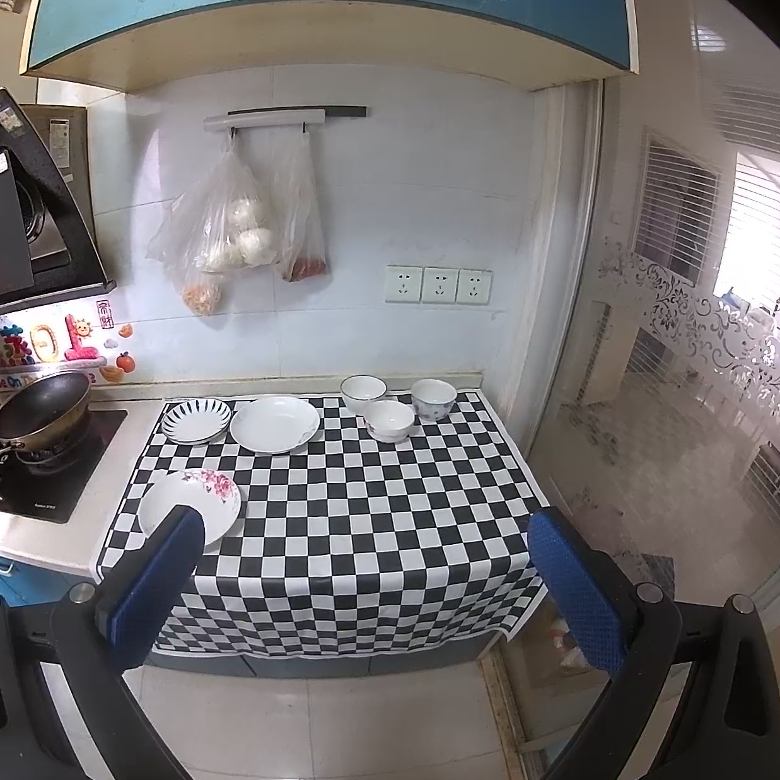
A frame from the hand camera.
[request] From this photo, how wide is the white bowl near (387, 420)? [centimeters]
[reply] Around 9.4 centimeters, I'd say.
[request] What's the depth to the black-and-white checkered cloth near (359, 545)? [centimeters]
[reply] Its depth is about 52.8 centimeters.
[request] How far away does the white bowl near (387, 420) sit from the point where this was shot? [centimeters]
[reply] I'd estimate 75.9 centimeters.
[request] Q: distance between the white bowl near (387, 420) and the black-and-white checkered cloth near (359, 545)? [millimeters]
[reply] The distance is about 289 millimeters.
